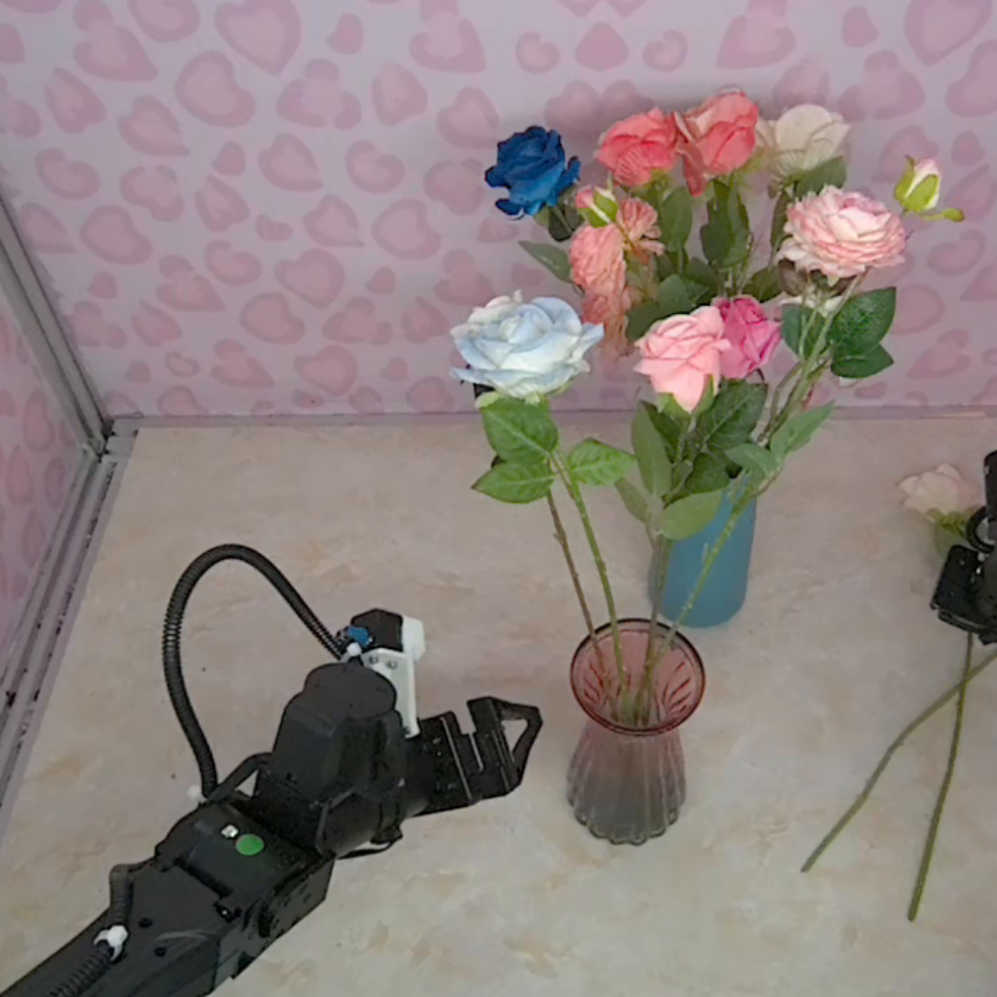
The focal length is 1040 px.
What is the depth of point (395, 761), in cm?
69.8
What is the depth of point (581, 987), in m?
0.83
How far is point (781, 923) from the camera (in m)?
0.86
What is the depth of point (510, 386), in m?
0.64
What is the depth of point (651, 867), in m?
0.89
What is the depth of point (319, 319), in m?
1.16
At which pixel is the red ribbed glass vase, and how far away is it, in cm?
(634, 682), 82.2 cm
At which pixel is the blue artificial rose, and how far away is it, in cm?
(535, 172), 79.3 cm
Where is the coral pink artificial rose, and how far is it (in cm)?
(636, 147), 81.4 cm
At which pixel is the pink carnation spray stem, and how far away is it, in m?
(603, 253), 0.763 m
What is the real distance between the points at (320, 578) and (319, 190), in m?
0.39
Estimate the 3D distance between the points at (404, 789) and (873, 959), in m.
0.43
